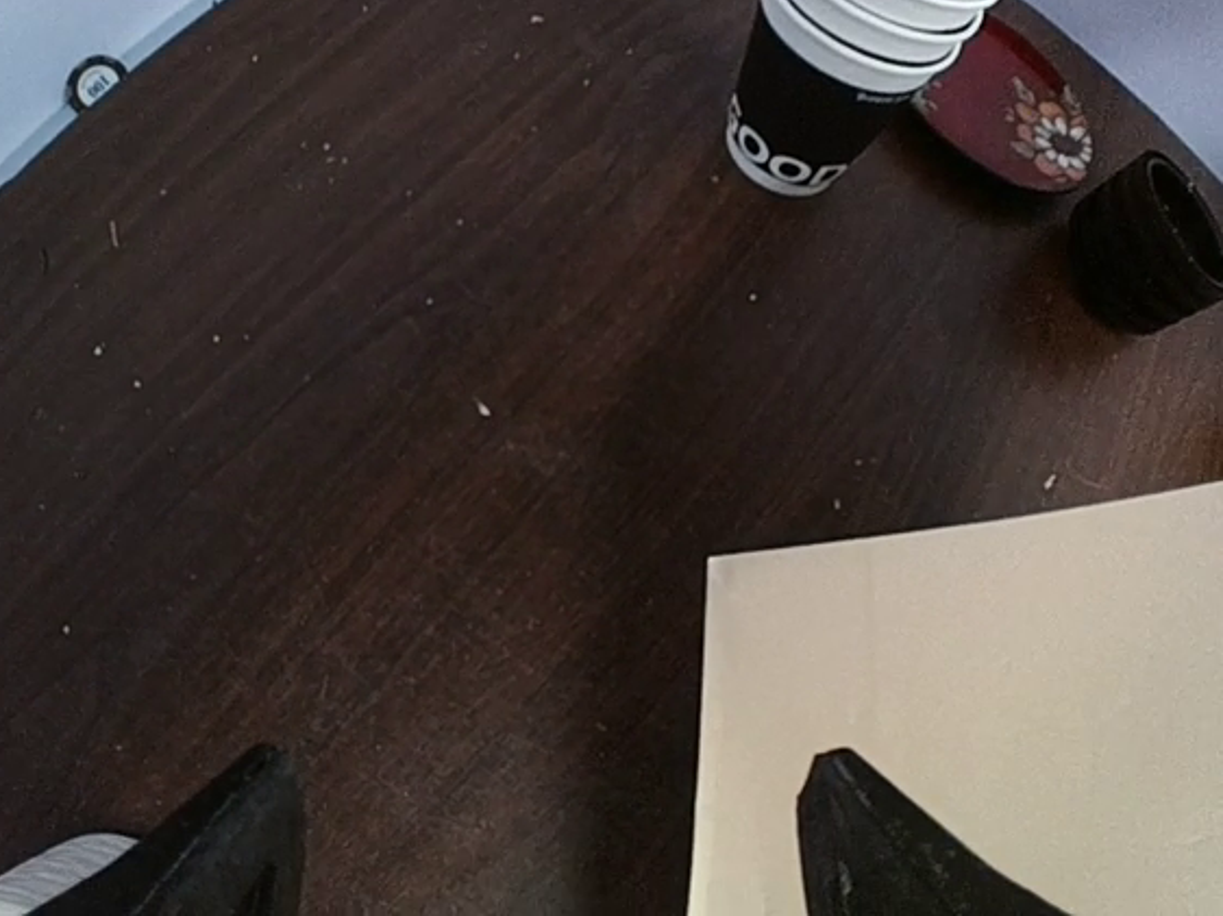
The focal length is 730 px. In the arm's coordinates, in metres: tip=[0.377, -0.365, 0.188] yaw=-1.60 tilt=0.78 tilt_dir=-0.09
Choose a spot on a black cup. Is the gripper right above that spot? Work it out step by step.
Black cup: at (1143, 236)
Going straight down, the gripper lands at: (522, 719)
Offset right in the image ≈ 0.306 m
Offset up in the image ≈ 0.202 m
Image right, in the arm's axes = (cos(yaw), sin(yaw)) = (cos(-1.60), sin(-1.60)) = (-0.029, -1.000)
Image up, in the arm's axes = (-sin(yaw), cos(yaw)) = (1.000, -0.029)
Move = offset right × image right + offset up × image up = 0.306 × (-0.029, -1.000) + 0.202 × (1.000, -0.029) = (0.193, -0.312) m
Target = tip + move = (0.377, -0.365) + (0.193, -0.312) = (0.570, -0.677) m
Length of the move = √(0.193² + (-0.312)²) = 0.367 m
Lined up (within 0.02 m)? 0.367 ≥ 0.02, so no
